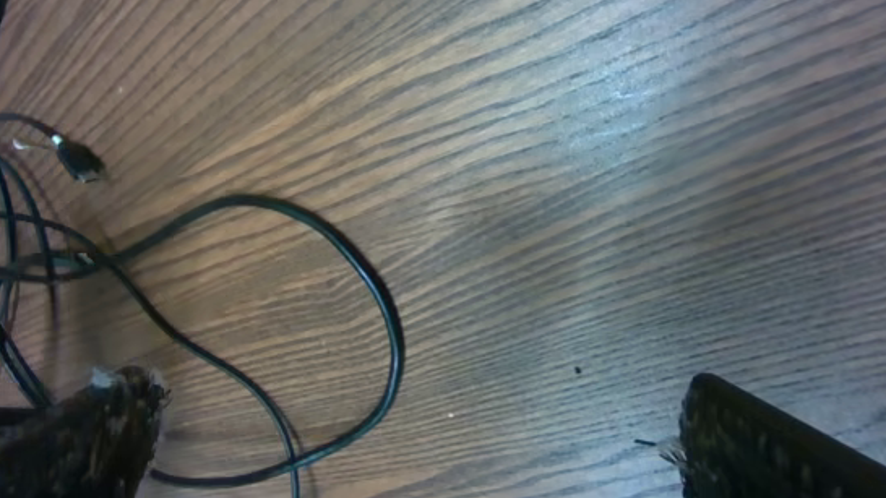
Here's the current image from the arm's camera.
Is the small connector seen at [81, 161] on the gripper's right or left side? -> Left.
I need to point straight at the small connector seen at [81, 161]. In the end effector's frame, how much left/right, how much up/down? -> 18.5 centimeters to the left, 2.3 centimeters down.
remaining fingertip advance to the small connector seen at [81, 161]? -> 18.9 centimeters.
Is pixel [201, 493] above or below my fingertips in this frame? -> Below.
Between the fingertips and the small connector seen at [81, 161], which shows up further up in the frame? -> The small connector seen at [81, 161].
